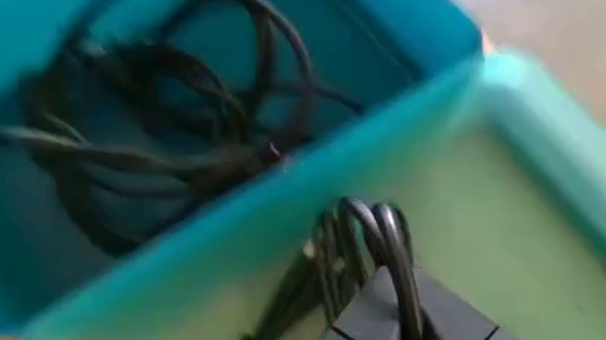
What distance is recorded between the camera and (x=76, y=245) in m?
0.267

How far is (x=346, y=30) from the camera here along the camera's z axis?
32.8cm

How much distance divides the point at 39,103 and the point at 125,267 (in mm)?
141

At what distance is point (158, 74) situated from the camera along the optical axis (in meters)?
0.295

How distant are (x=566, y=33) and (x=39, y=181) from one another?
61.29 inches

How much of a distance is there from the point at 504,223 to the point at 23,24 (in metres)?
0.297

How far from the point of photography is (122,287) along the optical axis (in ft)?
0.658

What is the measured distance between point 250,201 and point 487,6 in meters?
1.512

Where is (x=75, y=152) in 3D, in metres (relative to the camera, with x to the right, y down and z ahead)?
(-0.107, -0.008, 0.243)

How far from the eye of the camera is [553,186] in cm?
26.4

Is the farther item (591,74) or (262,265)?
(591,74)

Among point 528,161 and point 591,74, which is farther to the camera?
point 591,74

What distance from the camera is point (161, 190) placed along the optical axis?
0.262 meters

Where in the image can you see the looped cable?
(366,238)

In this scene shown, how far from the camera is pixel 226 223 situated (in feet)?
0.681

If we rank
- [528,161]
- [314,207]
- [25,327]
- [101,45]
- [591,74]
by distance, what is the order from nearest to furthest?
[25,327]
[314,207]
[528,161]
[101,45]
[591,74]

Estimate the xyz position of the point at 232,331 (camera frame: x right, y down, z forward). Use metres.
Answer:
(-0.035, 0.082, 0.242)

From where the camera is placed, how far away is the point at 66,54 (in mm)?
298
